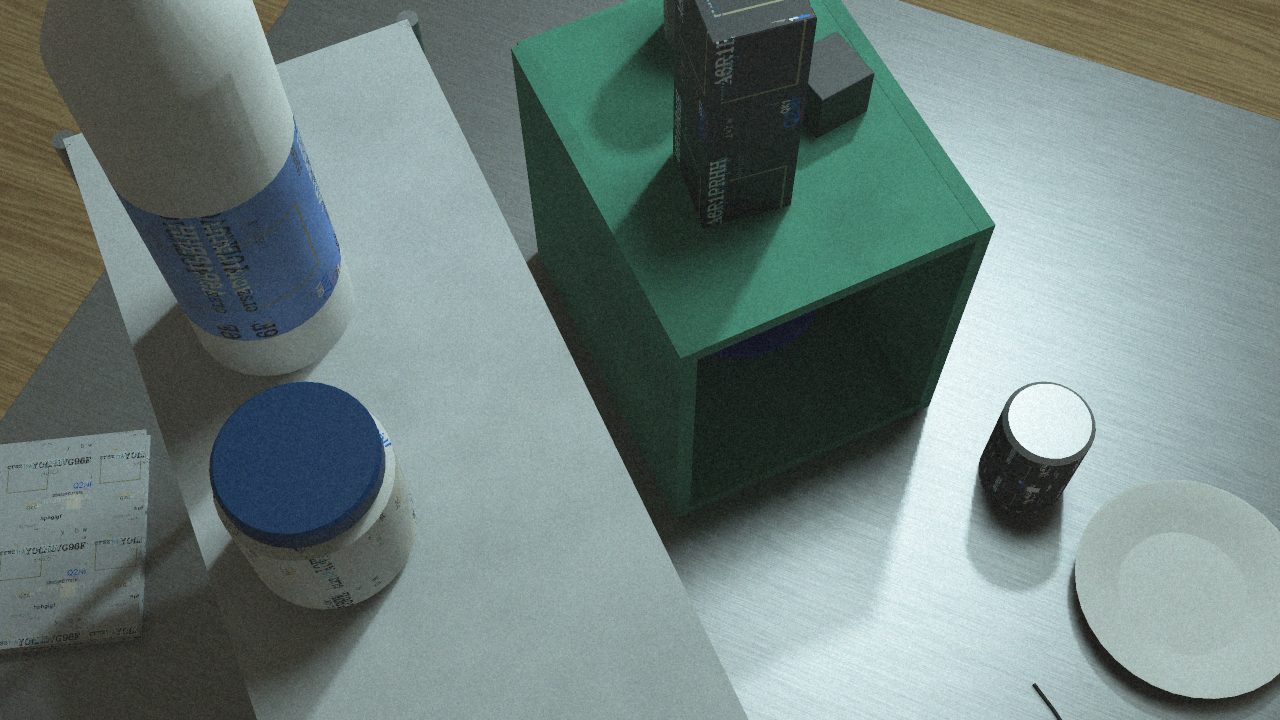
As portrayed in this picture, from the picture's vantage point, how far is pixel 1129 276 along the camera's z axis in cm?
139.0

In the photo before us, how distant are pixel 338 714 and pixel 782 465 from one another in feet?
2.075

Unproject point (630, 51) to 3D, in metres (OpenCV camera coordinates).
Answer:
(-0.007, -0.234, 1.145)

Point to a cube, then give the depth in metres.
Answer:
[835, 85], 1.072 metres

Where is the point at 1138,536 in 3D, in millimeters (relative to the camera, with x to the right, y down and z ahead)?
(418, 148, 1267)

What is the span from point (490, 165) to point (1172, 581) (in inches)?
28.44

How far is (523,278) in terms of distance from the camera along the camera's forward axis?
0.835 metres

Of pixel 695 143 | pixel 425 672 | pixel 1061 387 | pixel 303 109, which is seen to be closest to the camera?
pixel 425 672

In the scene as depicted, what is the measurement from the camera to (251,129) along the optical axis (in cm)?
64.6

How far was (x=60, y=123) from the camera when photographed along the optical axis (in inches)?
96.71

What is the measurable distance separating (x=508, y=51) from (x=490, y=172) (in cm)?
14.7

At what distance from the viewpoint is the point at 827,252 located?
41.77 inches

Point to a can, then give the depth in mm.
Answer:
(1036,447), 1192 mm

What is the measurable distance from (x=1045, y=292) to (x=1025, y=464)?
0.792ft

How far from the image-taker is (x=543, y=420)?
795 mm

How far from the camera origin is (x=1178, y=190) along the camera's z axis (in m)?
1.433

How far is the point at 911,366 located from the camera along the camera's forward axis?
129.6 cm

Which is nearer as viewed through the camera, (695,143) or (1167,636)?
(695,143)

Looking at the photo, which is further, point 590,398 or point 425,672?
point 590,398
